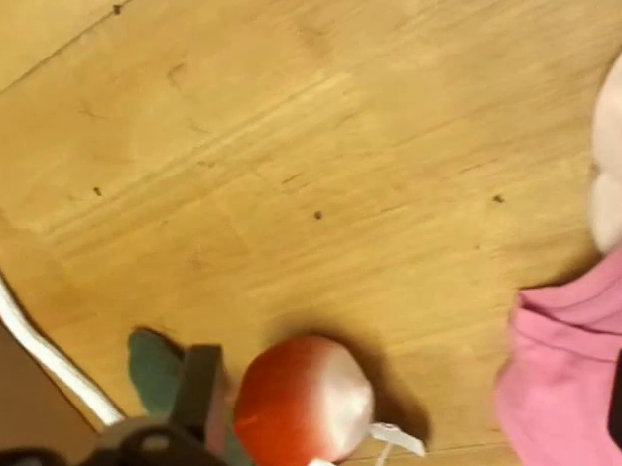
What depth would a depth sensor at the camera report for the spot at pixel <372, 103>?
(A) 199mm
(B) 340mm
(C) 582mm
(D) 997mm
B
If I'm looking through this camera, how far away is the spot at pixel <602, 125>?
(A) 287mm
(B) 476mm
A
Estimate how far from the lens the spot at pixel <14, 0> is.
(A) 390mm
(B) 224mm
A
